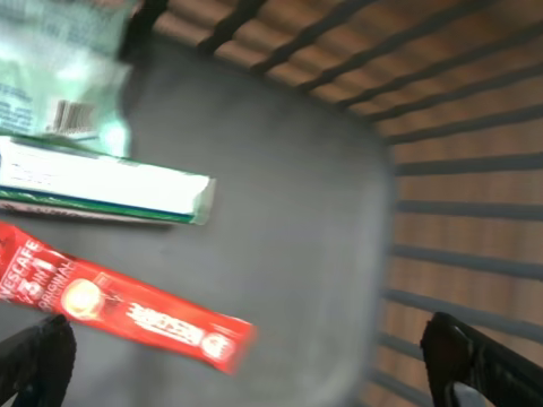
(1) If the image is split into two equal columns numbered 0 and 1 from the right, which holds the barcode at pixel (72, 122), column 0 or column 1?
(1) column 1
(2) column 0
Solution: 1
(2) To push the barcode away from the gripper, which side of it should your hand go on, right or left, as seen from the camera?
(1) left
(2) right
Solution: 2
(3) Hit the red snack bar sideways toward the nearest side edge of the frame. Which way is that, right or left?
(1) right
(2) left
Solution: 2
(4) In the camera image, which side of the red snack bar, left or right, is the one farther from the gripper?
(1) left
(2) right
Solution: 1
